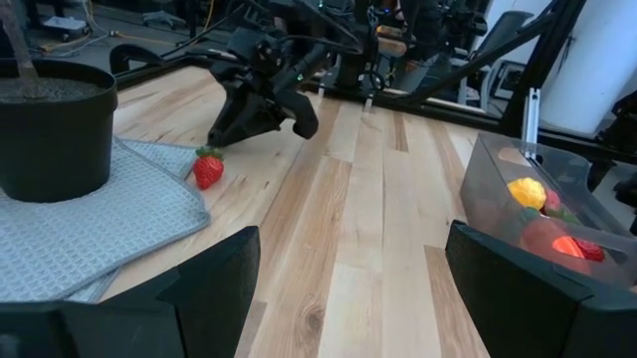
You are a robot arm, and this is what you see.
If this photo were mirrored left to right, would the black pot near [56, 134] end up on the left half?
No

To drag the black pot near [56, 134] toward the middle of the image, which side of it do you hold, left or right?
Right

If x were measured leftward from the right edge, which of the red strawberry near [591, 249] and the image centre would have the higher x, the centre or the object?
The centre

